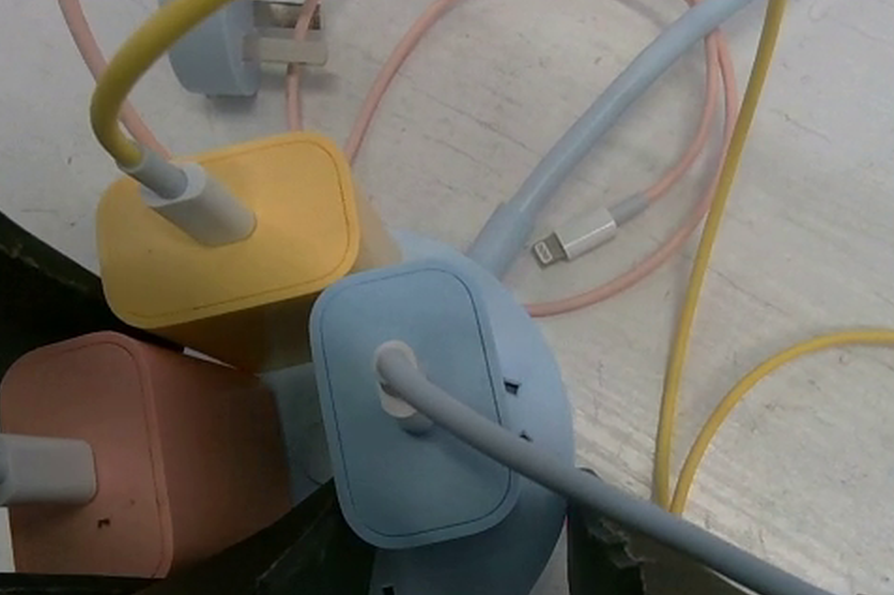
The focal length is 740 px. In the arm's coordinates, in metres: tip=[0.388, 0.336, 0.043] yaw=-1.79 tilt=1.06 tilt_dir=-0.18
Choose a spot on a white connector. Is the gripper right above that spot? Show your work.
White connector: pixel (596, 228)
Spot straight below the gripper: (470, 485)
Offset right in the picture ~ 0.027 m
Offset up in the picture ~ 0.066 m
Picture right, in the arm's axes = (cos(yaw), sin(yaw)) = (cos(-1.79), sin(-1.79)) = (-0.217, -0.976)
Picture up, in the arm's axes = (-sin(yaw), cos(yaw)) = (0.976, -0.217)
Move = offset right * picture right + offset up * picture up = 0.027 * (-0.217, -0.976) + 0.066 * (0.976, -0.217) = (0.059, -0.041) m
Target = tip + move = (0.388, 0.336) + (0.059, -0.041) = (0.447, 0.295) m
Length of the move = sqrt(0.059**2 + (-0.041)**2) = 0.072 m
Lined up (within 0.02 m)? 0.072 >= 0.02, so no
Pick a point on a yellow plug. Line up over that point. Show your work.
Yellow plug: pixel (235, 299)
Spot straight below the gripper: (470, 485)
Offset right in the picture ~ -0.031 m
Offset up in the picture ~ 0.025 m
Picture right, in the arm's axes = (cos(yaw), sin(yaw)) = (cos(-1.79), sin(-1.79)) = (-0.217, -0.976)
Picture up, in the arm's axes = (-sin(yaw), cos(yaw)) = (0.976, -0.217)
Move = offset right * picture right + offset up * picture up = -0.031 * (-0.217, -0.976) + 0.025 * (0.976, -0.217) = (0.031, 0.025) m
Target = tip + move = (0.388, 0.336) + (0.031, 0.025) = (0.419, 0.361) m
Length of the move = sqrt(0.031**2 + 0.025**2) = 0.040 m
Lined up to begin with (within 0.02 m)? 0.040 >= 0.02, so no
